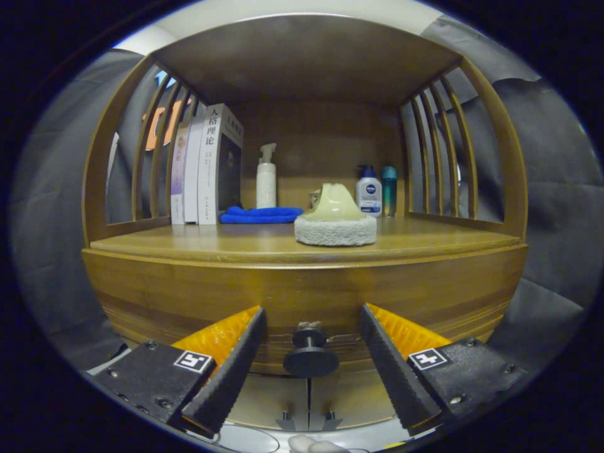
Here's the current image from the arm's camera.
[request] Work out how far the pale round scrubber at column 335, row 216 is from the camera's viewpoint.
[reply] 0.158 meters.
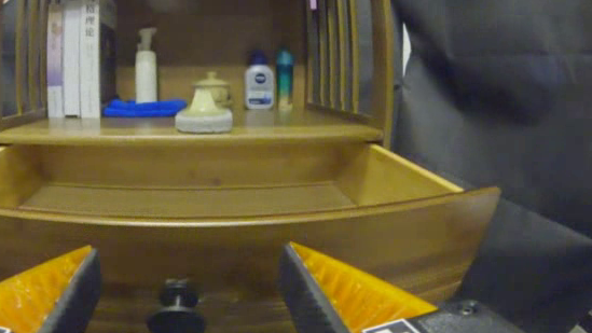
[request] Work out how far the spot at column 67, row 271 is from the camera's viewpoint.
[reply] 0.107 meters.
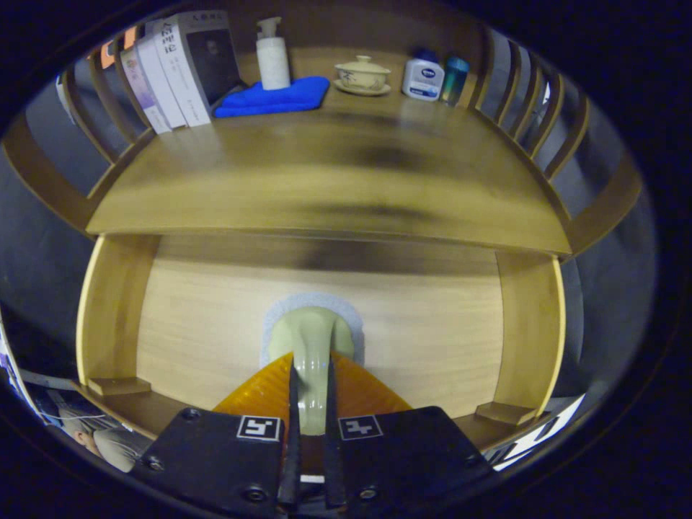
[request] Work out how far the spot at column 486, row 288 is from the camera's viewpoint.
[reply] 0.261 meters.
